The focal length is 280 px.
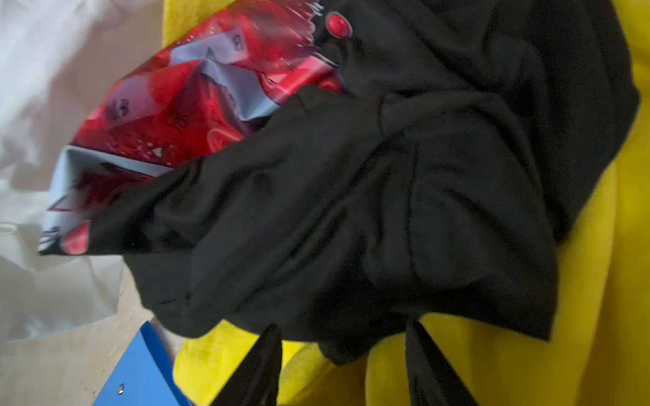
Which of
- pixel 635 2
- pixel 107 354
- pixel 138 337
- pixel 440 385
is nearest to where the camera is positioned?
pixel 440 385

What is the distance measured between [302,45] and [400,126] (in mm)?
69

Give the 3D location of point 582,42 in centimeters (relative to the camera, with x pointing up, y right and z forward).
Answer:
(5.2, 8.9, 8.7)

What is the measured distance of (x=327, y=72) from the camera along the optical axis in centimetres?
12.3

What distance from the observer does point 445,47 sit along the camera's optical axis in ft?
0.322

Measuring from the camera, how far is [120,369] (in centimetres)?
29.2

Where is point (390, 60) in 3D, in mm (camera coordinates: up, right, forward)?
(53, 27, 107)

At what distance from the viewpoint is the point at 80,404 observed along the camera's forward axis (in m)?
0.336

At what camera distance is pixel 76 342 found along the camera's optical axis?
388mm

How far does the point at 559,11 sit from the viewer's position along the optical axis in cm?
9.3

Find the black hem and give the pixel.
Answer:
(348, 345)

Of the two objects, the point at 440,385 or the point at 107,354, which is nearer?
the point at 440,385

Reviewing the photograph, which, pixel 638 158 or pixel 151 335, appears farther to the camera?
pixel 151 335

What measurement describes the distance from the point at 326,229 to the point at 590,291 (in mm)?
87

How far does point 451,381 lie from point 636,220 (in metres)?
0.079

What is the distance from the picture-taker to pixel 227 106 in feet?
0.437

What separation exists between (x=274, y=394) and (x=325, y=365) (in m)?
0.047

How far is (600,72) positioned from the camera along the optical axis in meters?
0.084
